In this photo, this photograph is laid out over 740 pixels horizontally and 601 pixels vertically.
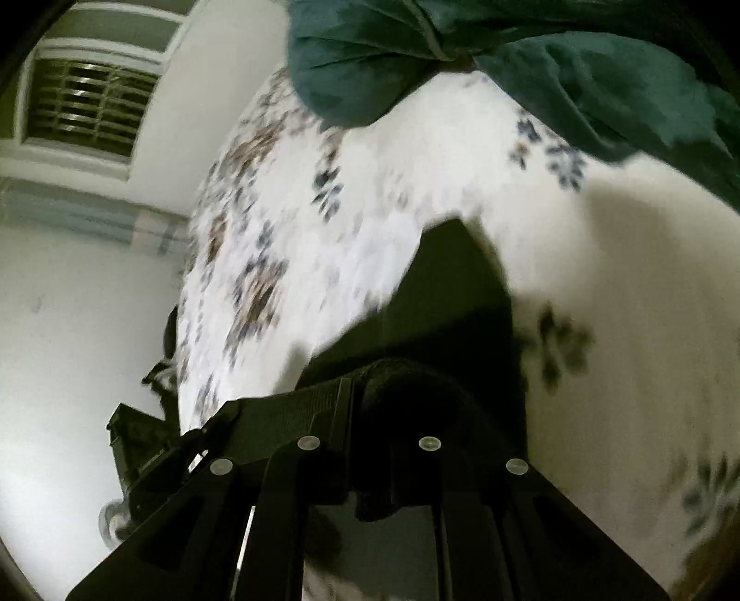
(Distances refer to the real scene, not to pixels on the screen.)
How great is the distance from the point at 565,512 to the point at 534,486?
1.2cm

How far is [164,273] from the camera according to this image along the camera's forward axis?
1744mm

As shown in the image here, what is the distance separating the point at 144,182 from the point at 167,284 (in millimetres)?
819

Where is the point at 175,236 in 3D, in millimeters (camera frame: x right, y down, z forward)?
(-1292, -490, 1527)

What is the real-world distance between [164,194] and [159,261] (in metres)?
0.558

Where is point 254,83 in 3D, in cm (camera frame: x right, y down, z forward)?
(-52.6, -102.1, 90.3)

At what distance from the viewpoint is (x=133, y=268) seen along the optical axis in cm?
155.1

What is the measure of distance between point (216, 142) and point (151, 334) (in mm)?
1354

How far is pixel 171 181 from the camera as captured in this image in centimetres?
127.3

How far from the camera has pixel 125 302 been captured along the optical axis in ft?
4.823

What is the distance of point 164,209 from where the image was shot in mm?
1433

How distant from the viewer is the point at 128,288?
1.502 m

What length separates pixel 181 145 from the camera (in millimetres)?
1086

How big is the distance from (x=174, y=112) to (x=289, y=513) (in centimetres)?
163.0

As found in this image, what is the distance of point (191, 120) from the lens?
0.977 meters

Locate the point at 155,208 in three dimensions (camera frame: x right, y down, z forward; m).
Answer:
(-1.419, -0.674, 1.402)

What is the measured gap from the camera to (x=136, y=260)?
1.563 meters
